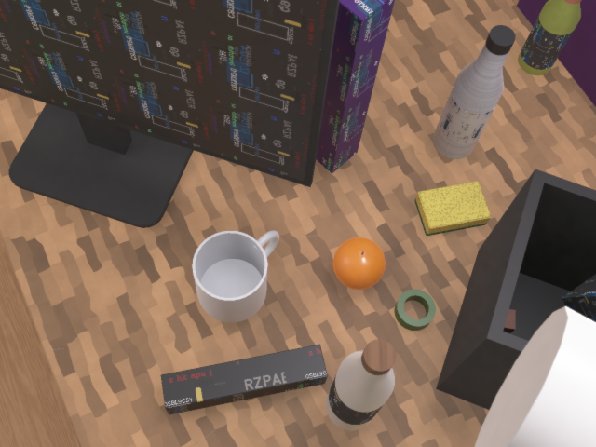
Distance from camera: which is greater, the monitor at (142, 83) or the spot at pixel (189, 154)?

The spot at pixel (189, 154).

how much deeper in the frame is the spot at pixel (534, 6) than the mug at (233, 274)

Approx. 0.548 meters.

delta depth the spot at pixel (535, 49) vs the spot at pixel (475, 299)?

Approx. 0.212 meters.

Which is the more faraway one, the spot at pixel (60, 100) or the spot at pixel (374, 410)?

The spot at pixel (60, 100).

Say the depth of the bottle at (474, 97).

Approx. 0.918 meters.

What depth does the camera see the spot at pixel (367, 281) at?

Approx. 0.915 meters.

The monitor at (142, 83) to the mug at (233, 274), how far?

Approx. 0.274 meters.

